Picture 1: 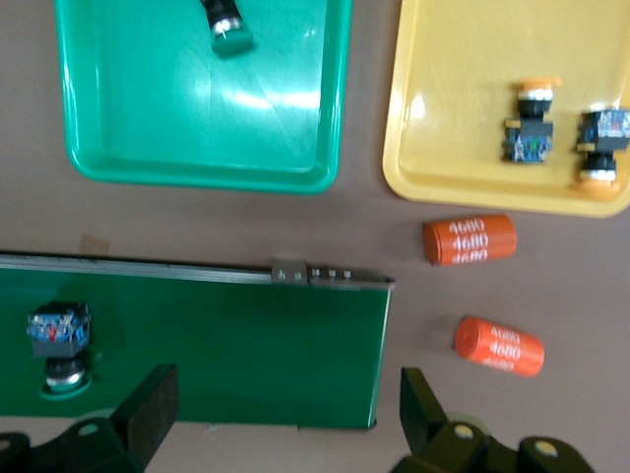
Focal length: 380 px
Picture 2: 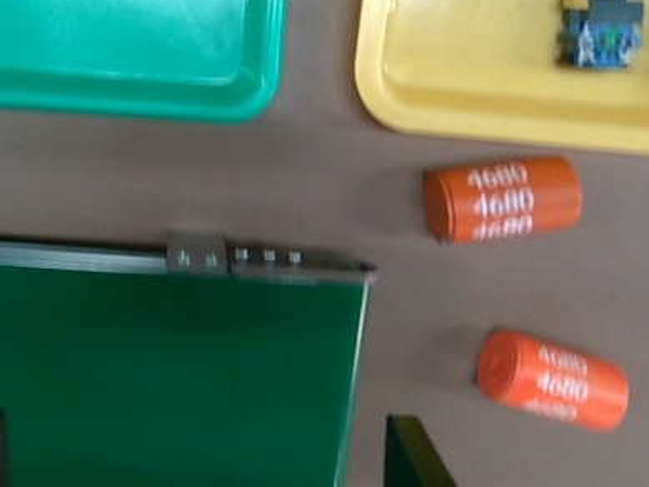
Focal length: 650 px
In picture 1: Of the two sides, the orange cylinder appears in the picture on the right.
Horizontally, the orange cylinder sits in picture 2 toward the right.
